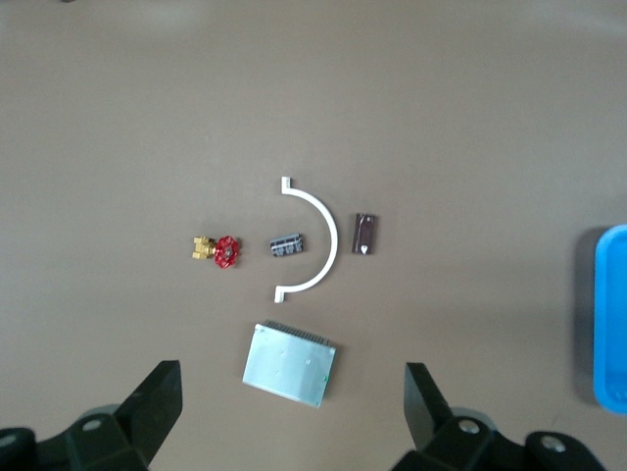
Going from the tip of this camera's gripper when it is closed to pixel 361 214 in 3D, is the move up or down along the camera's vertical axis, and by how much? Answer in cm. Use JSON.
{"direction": "up", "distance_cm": 10.1}

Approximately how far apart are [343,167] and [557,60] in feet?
1.119

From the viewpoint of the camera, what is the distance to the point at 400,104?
0.576 metres

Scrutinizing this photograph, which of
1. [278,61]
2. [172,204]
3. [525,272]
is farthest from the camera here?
[172,204]

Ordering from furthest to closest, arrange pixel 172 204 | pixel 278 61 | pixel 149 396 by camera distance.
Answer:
pixel 172 204 → pixel 278 61 → pixel 149 396

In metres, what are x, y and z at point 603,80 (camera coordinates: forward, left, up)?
(0.532, -0.406, 0.224)

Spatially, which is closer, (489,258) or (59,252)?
(489,258)

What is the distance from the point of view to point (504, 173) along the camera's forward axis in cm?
55.9

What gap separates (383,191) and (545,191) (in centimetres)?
23.4

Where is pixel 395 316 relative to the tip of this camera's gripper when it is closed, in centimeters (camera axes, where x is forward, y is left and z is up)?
(43.2, -13.4, -5.8)

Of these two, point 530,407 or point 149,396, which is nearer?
point 149,396

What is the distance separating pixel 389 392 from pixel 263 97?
0.513 meters

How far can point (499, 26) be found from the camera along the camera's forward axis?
548 mm

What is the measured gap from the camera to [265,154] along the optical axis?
61.2 cm

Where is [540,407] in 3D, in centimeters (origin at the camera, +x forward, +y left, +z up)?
(57.0, -33.9, -25.4)

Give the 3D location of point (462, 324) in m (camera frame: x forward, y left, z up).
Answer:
(0.581, -0.225, -0.130)

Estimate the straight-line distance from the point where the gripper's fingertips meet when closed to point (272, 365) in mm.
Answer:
456

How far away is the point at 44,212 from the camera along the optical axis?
0.680 m

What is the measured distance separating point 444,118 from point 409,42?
12.6cm

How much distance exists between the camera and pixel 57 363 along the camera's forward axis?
0.694 m

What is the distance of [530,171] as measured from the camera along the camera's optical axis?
0.554 m

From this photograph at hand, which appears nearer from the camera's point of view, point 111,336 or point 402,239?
point 402,239

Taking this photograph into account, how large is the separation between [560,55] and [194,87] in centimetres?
55.8

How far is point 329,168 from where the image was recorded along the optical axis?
0.598 metres

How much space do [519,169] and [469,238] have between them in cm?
12.4

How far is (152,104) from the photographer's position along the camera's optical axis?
25.06 inches

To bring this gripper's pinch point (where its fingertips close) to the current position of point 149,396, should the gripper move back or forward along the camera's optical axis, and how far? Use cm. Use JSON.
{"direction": "back", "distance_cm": 4.2}
